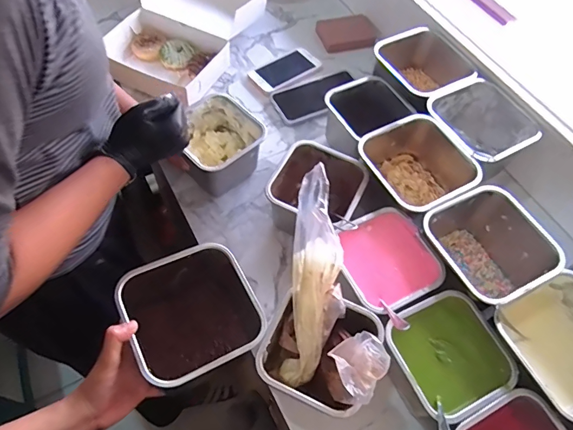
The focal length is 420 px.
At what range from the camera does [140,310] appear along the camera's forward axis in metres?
0.509

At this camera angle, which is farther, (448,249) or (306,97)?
(306,97)

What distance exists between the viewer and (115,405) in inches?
17.18

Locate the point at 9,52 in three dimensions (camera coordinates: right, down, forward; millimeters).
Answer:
(-169, -99, 255)

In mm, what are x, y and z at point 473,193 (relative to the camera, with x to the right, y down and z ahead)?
(247, -28, 552)

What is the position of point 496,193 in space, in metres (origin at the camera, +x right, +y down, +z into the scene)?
(0.278, -0.028, 0.553)

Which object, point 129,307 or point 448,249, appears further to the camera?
point 448,249

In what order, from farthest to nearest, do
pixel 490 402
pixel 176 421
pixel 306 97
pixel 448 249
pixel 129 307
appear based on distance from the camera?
pixel 176 421 → pixel 306 97 → pixel 448 249 → pixel 129 307 → pixel 490 402

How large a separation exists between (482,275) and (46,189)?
563 mm

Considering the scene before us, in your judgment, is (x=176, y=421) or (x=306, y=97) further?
(x=176, y=421)

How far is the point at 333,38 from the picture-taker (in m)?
0.849

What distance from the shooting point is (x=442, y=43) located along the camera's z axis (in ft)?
2.419

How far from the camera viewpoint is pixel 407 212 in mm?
536

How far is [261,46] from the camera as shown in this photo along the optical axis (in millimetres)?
842

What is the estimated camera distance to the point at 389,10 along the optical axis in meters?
0.903

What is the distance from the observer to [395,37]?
70.7 centimetres

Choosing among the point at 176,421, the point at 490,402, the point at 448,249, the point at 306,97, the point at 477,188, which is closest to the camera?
the point at 490,402

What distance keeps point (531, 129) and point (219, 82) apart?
53.3 centimetres

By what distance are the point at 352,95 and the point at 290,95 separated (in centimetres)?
14.0

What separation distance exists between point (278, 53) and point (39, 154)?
547mm

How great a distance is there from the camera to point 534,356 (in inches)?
21.32

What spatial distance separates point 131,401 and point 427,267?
1.227 ft

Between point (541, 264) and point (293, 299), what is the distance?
318 mm
